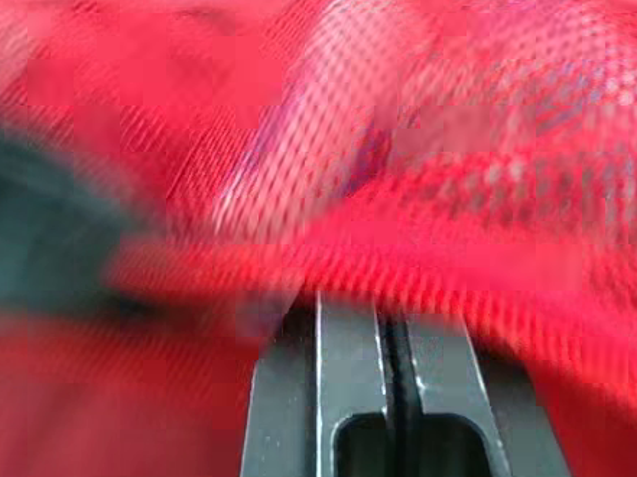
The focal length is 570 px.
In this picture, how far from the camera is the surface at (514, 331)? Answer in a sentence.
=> In this image, the depth of the surface at (514, 331) is roughly 6.8 cm.
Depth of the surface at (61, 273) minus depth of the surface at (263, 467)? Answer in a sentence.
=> Along the optical axis, the surface at (61, 273) is offset behind the surface at (263, 467) by 3.8 cm.
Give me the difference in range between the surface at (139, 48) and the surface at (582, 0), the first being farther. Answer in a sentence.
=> Behind the surface at (582, 0), at a greater camera distance, sits the surface at (139, 48), by 5.4 cm.
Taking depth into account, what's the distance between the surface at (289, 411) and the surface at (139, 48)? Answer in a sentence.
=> The direct distance between the surface at (289, 411) and the surface at (139, 48) works out to 14.7 cm.
